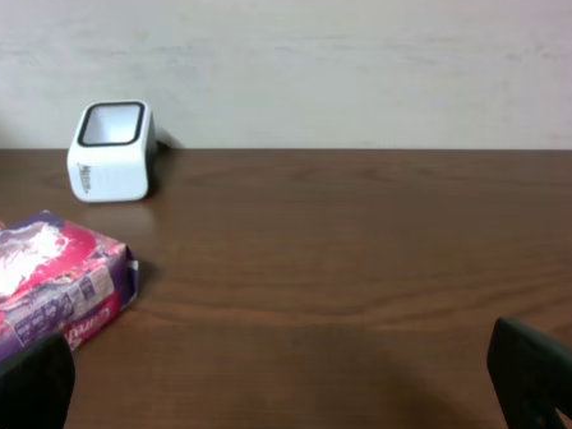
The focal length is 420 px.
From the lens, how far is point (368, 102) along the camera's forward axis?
1.883 ft

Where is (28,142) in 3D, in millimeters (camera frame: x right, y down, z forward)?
(-396, -111, 619)

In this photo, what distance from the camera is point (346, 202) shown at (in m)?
0.482

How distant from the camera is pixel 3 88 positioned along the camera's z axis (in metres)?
0.577

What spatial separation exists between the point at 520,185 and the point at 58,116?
2.095 ft

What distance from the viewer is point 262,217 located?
1.481ft

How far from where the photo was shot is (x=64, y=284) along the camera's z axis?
0.276 meters

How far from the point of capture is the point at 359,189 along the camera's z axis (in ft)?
1.660

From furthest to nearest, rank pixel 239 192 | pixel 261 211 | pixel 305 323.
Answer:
pixel 239 192 > pixel 261 211 > pixel 305 323

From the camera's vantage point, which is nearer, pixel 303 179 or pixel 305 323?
pixel 305 323

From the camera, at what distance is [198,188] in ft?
1.668

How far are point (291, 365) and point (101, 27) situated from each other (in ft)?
1.612

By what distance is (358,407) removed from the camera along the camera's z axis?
0.263 meters

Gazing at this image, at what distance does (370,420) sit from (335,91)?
0.428 meters

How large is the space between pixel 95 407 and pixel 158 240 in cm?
18.4

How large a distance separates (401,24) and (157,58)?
0.319 meters

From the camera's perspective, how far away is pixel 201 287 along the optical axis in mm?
357

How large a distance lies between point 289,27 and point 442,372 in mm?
431

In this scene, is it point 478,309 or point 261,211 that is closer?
point 478,309

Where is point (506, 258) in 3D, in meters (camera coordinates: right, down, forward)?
(0.206, 0.041, 0.393)

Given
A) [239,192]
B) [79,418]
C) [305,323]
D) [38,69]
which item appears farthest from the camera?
[38,69]

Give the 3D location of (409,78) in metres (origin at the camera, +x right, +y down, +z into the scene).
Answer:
(0.164, -0.181, 0.557)

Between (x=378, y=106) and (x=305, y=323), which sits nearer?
(x=305, y=323)
